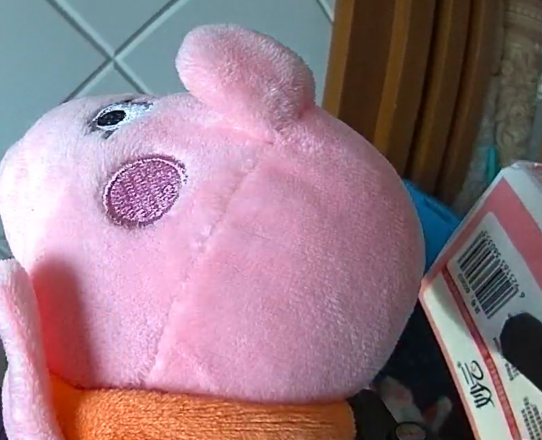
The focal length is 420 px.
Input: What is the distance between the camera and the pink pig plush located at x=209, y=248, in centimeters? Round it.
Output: approximately 8 cm
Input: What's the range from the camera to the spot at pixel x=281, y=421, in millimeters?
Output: approximately 72 mm
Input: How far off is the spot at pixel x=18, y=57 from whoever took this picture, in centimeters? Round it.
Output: approximately 59 cm
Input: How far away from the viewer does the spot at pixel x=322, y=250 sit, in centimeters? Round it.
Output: approximately 8 cm
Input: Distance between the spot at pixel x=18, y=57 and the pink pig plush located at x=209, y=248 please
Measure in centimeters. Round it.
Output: approximately 71 cm
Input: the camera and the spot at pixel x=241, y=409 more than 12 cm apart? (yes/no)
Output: no
